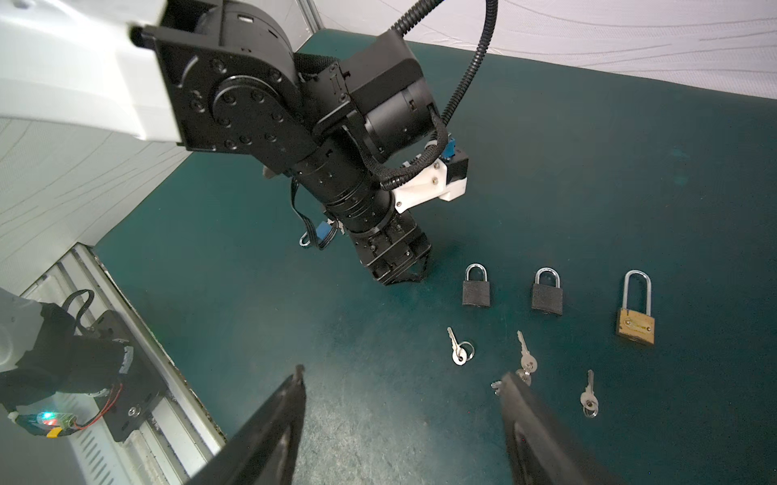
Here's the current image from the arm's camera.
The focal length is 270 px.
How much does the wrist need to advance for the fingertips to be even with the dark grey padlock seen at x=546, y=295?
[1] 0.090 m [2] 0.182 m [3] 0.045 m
2
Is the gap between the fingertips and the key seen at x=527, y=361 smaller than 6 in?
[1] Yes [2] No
2
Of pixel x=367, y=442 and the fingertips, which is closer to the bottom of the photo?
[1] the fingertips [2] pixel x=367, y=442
2
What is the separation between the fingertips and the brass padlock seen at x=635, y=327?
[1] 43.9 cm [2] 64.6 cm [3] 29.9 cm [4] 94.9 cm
3
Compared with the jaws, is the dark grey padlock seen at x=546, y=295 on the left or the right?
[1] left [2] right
2
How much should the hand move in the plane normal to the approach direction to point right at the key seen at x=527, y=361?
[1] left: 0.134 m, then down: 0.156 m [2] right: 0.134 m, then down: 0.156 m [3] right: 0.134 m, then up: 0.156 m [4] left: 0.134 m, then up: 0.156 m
2
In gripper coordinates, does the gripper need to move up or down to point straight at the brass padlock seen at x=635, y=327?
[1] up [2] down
2
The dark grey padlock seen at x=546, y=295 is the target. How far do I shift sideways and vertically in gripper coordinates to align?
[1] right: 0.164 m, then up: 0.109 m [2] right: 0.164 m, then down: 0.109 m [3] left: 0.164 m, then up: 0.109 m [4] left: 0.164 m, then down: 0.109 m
2
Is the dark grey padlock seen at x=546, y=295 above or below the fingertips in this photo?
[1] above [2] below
1
